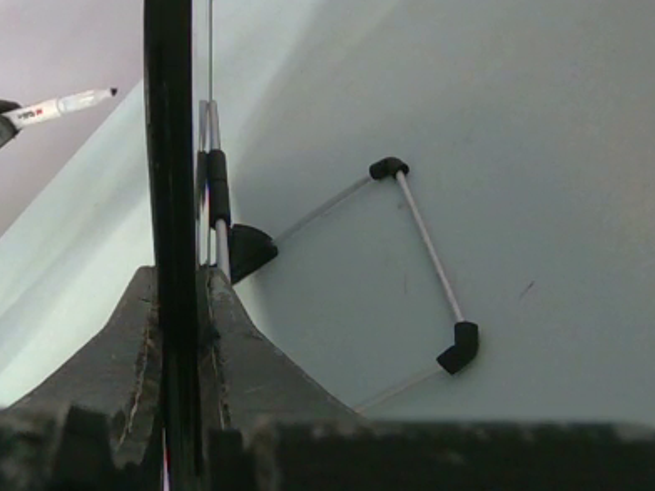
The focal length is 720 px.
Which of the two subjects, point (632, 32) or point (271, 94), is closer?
point (632, 32)

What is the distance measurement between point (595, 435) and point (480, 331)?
0.329 meters

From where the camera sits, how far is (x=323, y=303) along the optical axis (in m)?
0.434

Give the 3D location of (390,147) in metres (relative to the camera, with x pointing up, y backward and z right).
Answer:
(0.064, -0.478, 0.038)

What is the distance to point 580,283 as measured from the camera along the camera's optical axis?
1.124ft

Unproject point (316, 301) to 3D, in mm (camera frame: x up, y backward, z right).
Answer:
(-33, -440, -8)

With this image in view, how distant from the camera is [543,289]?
0.353m

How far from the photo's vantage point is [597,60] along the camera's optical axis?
411 mm

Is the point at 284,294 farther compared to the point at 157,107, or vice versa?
the point at 284,294

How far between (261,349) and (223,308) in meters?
0.019

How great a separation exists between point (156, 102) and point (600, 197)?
1.018ft

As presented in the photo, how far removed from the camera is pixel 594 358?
321mm

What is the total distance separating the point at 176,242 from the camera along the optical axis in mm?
99

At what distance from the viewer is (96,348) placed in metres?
0.090

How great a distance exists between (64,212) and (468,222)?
0.539m

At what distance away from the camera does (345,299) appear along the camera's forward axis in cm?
42.5

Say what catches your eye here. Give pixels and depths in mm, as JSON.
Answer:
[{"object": "whiteboard", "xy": [174, 40], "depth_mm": 84}]

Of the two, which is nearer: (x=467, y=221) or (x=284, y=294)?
(x=467, y=221)
